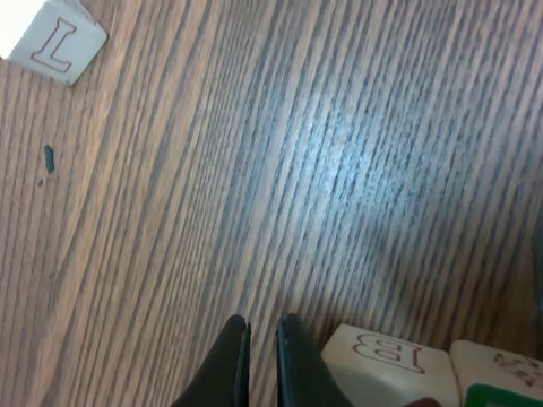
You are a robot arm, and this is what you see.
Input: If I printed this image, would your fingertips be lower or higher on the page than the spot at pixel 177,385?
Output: higher
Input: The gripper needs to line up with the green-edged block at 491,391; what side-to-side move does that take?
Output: right by 0.047 m
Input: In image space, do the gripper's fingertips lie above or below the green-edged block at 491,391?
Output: above
